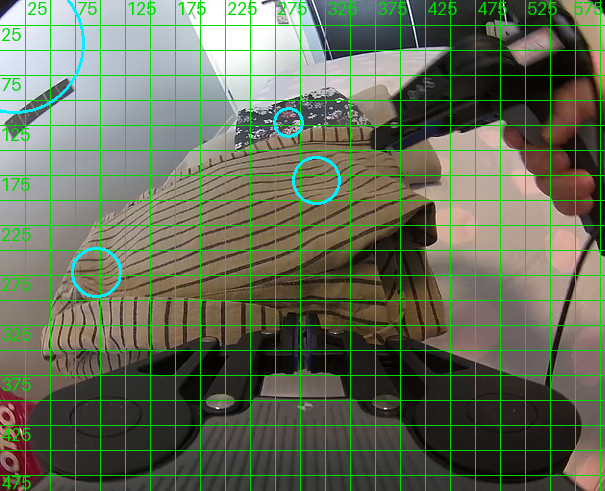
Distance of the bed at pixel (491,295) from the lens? 10.6 inches
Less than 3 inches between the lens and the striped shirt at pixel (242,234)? no
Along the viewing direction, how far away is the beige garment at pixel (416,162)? 15.3 inches
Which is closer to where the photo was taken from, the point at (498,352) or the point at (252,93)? the point at (498,352)
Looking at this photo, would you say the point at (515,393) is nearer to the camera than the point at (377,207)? yes
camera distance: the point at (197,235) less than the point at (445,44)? yes
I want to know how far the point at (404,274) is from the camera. 6.6 inches
